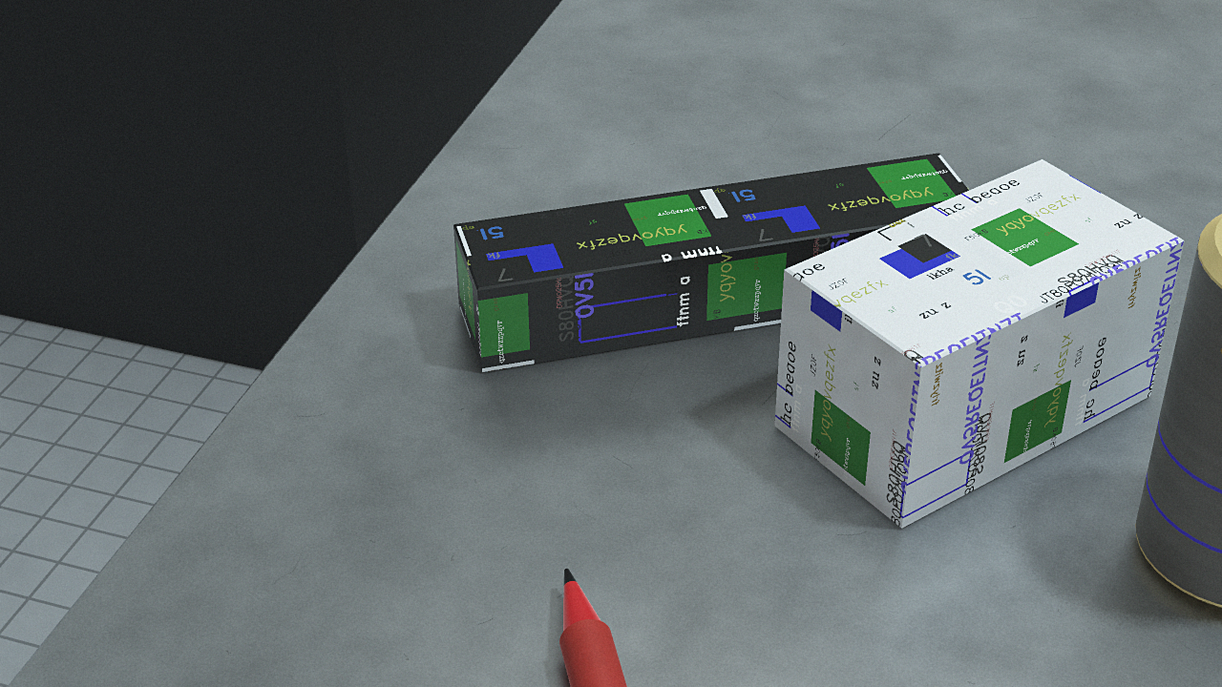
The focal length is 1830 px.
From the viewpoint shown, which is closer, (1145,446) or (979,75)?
(1145,446)

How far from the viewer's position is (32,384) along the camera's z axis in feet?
5.775

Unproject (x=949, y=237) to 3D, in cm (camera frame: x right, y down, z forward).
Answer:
(11.9, -3.7, 64.1)

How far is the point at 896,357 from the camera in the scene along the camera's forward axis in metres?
0.591

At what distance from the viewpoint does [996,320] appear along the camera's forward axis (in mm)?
601

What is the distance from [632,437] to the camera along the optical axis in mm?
664

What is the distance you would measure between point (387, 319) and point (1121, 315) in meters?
0.281

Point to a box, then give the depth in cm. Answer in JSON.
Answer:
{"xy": [972, 337], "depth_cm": 59.3}

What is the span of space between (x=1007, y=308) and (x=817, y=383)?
0.232 ft

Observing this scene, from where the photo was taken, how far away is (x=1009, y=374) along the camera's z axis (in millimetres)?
615

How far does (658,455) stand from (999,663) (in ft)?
0.480

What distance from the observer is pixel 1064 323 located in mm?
620

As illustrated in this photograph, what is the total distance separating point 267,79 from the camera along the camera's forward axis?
61.52 inches

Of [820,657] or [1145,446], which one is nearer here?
[820,657]

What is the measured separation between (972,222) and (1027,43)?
11.54 inches

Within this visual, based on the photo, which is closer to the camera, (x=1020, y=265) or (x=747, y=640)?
(x=747, y=640)

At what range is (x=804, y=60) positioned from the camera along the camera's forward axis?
896mm

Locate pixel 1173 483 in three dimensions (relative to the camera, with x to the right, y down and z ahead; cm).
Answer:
(17.9, 4.4, 58.0)
